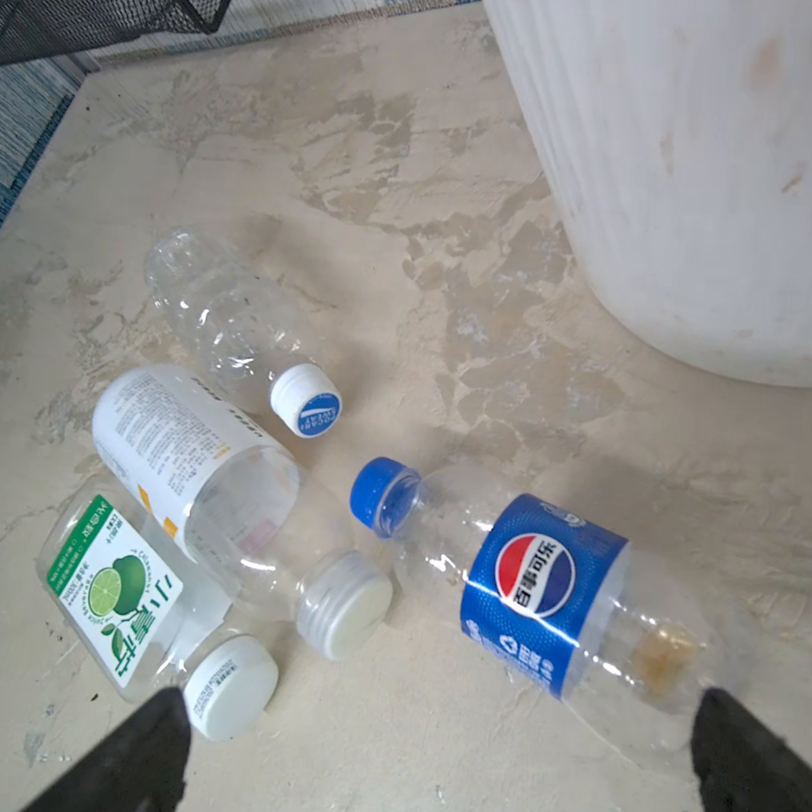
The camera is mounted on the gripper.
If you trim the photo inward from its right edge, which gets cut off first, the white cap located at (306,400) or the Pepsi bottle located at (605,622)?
The Pepsi bottle.

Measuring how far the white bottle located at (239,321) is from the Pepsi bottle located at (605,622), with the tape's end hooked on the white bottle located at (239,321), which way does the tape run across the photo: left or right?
Right.

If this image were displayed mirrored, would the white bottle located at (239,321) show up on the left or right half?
Right.

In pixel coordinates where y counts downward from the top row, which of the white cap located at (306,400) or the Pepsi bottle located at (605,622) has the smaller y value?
The white cap.

